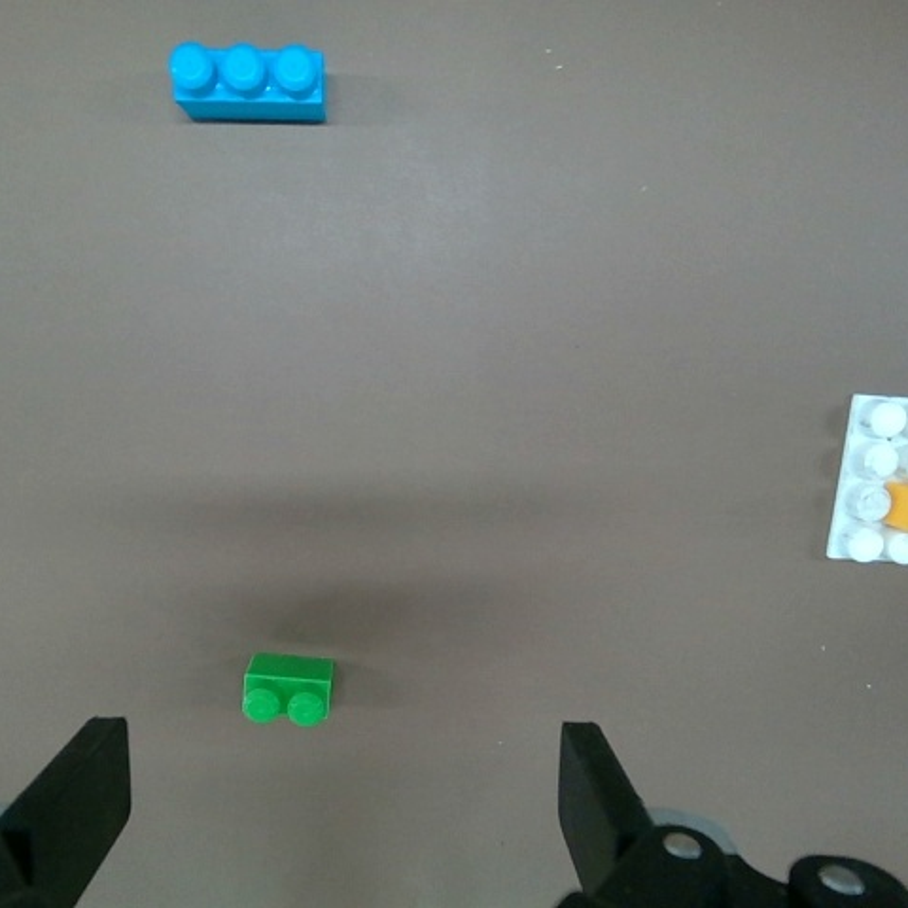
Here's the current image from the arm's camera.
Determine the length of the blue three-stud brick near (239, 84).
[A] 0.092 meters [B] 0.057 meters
A
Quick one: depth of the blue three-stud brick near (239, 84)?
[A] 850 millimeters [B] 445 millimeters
B
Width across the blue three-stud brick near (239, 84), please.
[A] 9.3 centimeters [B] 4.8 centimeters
B
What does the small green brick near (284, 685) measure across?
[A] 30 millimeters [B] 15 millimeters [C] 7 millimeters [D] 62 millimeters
D
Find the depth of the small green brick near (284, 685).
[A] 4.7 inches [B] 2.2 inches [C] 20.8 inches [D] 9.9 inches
C
